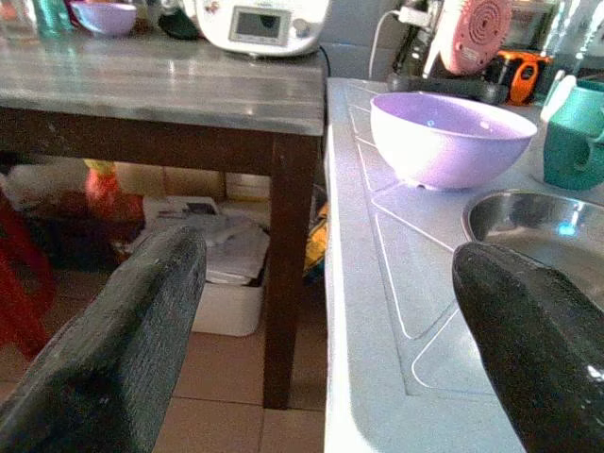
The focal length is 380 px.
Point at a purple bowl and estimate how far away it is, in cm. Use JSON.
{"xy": [451, 136], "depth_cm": 28.4}
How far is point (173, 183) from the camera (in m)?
1.043
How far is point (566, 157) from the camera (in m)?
0.354
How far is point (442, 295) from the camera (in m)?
0.228
